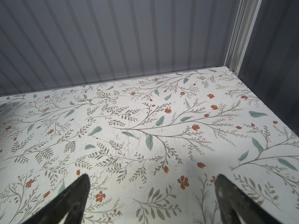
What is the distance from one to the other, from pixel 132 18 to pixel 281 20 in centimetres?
35.3

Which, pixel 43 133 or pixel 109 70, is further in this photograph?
pixel 109 70

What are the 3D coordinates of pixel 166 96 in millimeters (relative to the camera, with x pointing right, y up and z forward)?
(44, 40, 338)

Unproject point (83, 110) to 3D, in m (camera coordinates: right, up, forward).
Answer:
(-0.176, 0.003, 0.345)

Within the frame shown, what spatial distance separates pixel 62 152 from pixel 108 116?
0.370 feet

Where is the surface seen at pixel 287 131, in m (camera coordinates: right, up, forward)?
(0.247, -0.032, 0.218)

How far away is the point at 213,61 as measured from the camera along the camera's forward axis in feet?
1.431

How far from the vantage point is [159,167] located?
0.686 ft

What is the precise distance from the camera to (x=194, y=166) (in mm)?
202

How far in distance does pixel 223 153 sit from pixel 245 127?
7.5 centimetres

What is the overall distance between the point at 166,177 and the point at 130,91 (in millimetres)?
249

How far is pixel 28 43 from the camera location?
0.405 meters

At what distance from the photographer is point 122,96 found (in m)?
0.366

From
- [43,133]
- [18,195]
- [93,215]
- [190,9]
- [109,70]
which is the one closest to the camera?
[93,215]

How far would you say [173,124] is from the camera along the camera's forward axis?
0.268 meters

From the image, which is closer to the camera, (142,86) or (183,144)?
(183,144)

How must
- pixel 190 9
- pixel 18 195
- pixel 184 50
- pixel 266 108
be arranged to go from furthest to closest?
1. pixel 184 50
2. pixel 190 9
3. pixel 266 108
4. pixel 18 195

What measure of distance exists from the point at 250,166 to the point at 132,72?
414mm

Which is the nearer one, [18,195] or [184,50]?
[18,195]

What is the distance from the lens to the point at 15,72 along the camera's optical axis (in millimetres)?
469

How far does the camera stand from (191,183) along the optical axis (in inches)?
7.31

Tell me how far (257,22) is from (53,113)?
0.593m

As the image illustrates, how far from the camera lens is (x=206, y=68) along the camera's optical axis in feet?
1.378
